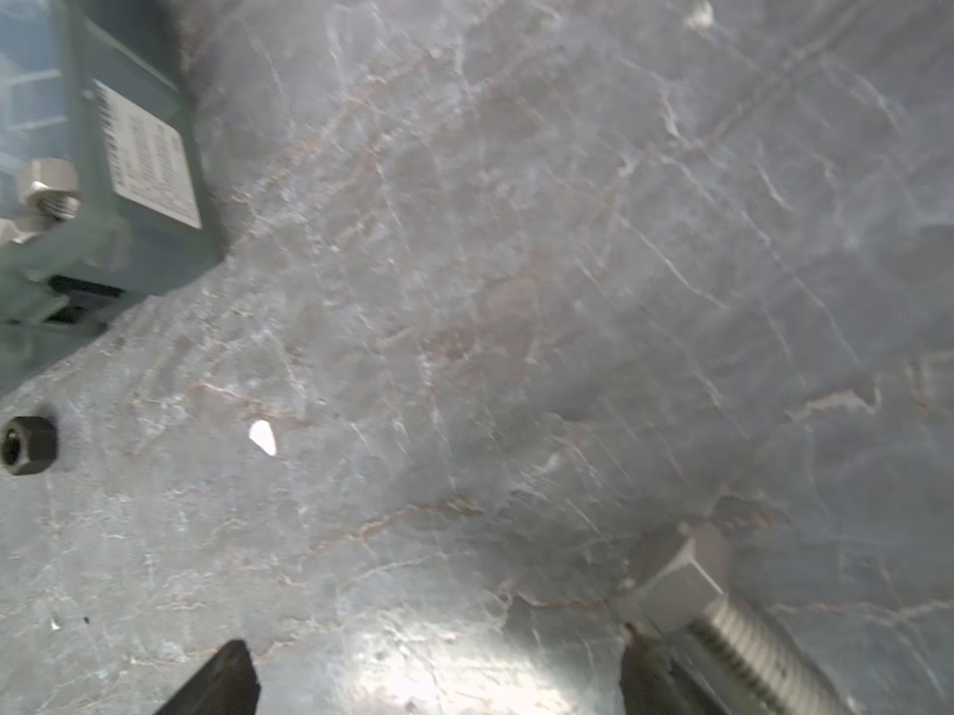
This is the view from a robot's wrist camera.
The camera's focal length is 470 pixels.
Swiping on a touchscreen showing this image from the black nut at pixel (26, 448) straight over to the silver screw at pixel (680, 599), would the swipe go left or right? right
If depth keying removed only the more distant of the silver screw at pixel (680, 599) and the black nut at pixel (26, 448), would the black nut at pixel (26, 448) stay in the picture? no
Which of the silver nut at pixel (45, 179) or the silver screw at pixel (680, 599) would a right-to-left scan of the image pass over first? the silver screw
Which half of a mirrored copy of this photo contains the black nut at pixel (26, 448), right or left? right
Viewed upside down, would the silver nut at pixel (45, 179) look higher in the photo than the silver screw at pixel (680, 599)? no
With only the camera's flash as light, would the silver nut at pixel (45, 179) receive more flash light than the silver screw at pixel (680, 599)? no
